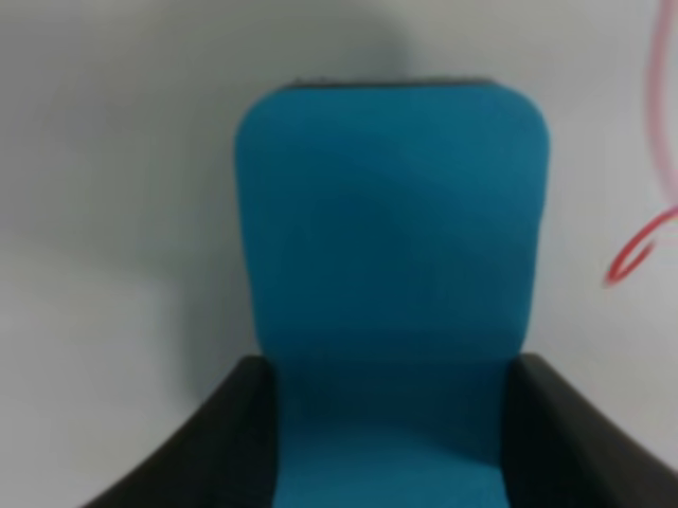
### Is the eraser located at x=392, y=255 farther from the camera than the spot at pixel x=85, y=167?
No.

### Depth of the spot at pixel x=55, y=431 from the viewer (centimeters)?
15.4 centimeters.

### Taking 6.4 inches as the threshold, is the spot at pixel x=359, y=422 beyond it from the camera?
No.

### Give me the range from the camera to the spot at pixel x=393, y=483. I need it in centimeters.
13.1 centimeters.

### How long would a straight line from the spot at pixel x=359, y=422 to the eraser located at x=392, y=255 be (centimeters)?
3.5 centimeters.

